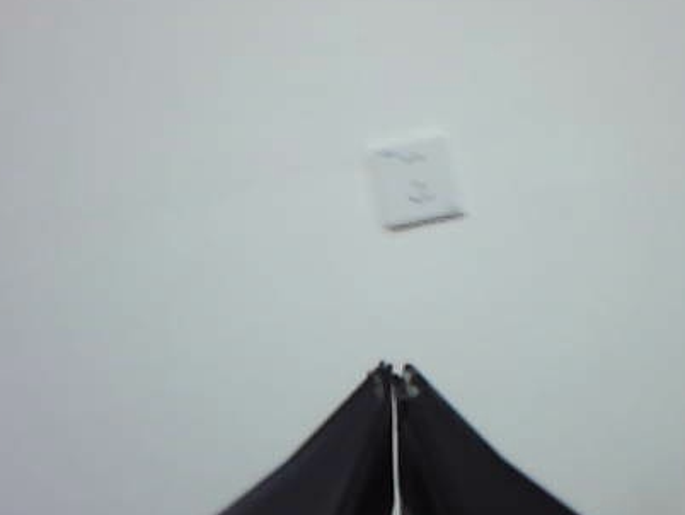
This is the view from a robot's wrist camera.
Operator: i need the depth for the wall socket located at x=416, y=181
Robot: 811 mm
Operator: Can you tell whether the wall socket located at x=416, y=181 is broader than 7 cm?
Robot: yep
